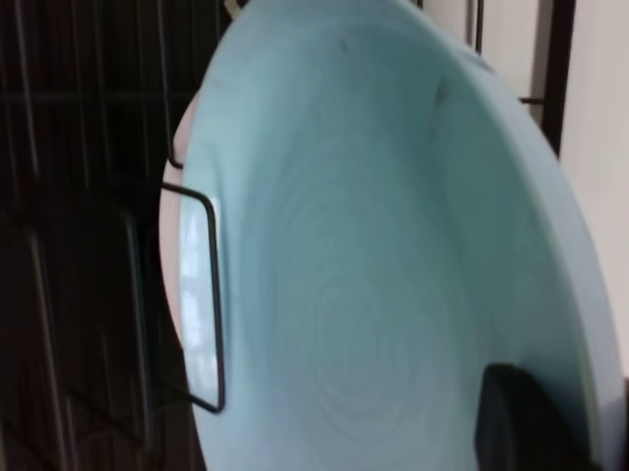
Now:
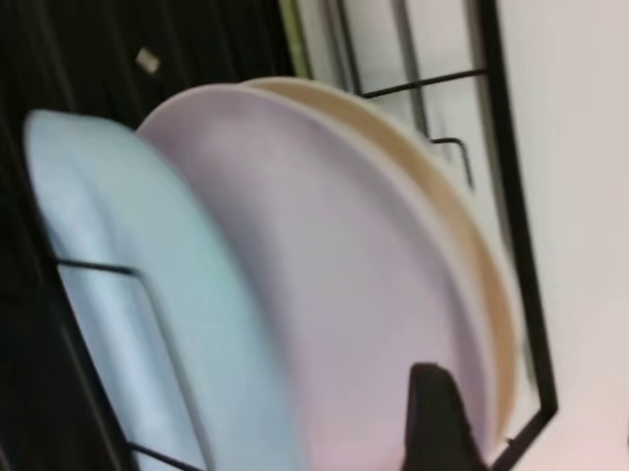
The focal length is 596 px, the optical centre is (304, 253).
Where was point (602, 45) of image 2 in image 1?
out of view
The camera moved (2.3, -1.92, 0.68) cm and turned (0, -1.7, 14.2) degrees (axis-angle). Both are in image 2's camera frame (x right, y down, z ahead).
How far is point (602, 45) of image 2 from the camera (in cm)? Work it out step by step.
In image 1: out of view, so can't triangulate
Depth by eye ~ 27.3 cm
